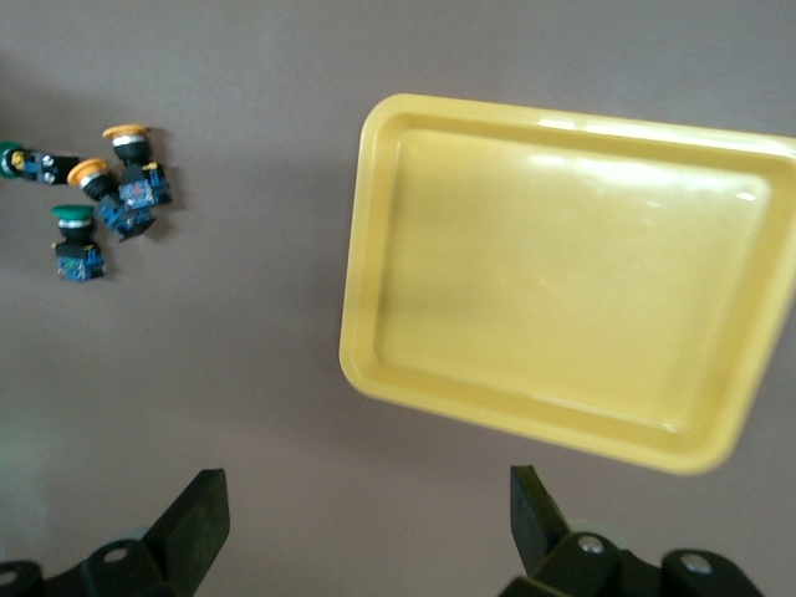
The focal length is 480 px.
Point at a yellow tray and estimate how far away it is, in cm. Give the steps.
Pixel: (570, 279)
Endpoints: (550, 440), (589, 115)
Size in pixels = sqrt((589 - 550)^2 + (440 - 115)^2) = 327 px
True size ≈ 26.4 cm
Distance = focal length * true size / size in pixels = 480 * 26.4 / 327 = 38.8 cm
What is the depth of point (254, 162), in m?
0.452
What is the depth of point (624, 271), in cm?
38.7
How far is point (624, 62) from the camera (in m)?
0.349
